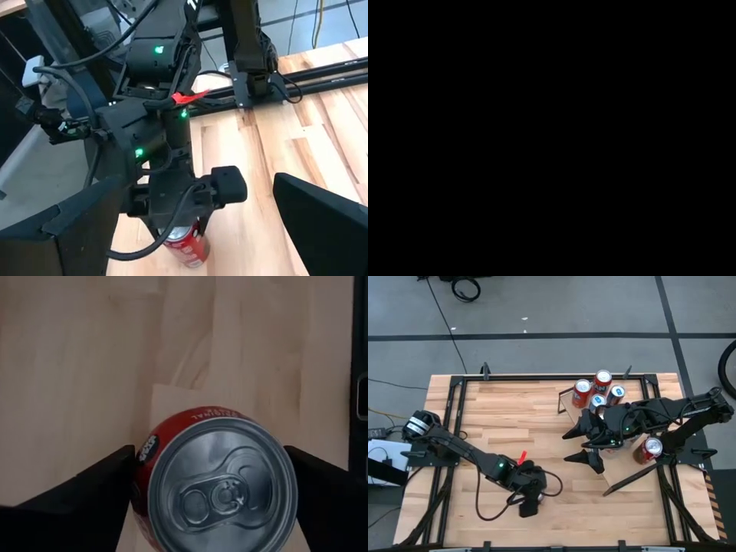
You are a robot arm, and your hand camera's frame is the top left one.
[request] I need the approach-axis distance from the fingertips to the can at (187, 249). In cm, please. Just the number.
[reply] 19.2
